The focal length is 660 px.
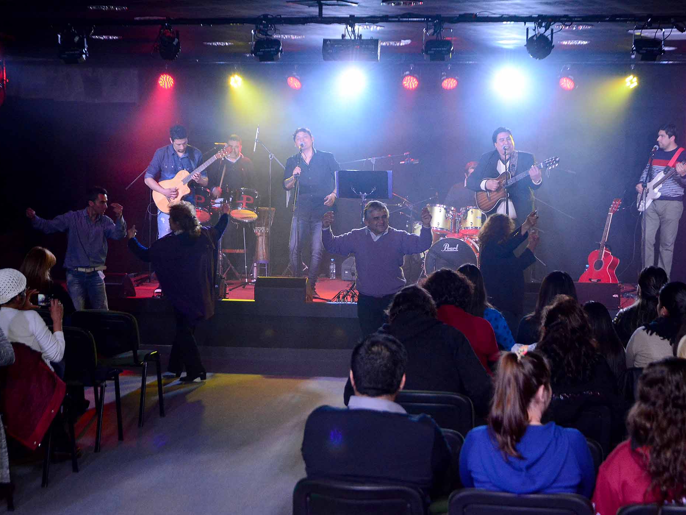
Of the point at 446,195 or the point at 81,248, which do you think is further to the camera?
the point at 446,195

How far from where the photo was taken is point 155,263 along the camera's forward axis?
5897mm

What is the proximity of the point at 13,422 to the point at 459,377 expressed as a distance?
2.45 metres

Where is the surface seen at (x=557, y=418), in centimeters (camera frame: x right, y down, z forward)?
(99, 74, 306)

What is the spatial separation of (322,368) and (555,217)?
5.47 metres

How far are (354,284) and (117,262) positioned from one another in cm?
472

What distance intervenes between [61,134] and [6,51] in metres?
1.44

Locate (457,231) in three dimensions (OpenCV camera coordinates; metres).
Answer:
(1.52, -0.34, 8.82)

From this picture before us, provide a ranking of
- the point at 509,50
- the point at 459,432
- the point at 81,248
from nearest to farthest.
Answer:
the point at 459,432 → the point at 81,248 → the point at 509,50

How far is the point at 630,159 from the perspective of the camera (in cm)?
1025

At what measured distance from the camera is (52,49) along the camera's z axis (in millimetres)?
9392

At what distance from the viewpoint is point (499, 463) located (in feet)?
6.98

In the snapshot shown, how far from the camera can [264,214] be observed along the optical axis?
9986 mm

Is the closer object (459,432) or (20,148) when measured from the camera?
(459,432)

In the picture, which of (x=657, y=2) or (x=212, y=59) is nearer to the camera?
(x=657, y=2)

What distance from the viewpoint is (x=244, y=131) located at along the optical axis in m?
10.9

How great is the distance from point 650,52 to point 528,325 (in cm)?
486

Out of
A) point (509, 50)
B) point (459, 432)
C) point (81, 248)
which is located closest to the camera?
point (459, 432)

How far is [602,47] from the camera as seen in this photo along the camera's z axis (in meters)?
9.38

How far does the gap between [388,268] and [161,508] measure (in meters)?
2.70

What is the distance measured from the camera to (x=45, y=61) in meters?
10.0

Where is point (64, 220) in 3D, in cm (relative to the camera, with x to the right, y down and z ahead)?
(-283, -38, 674)

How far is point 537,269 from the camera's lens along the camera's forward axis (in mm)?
10274
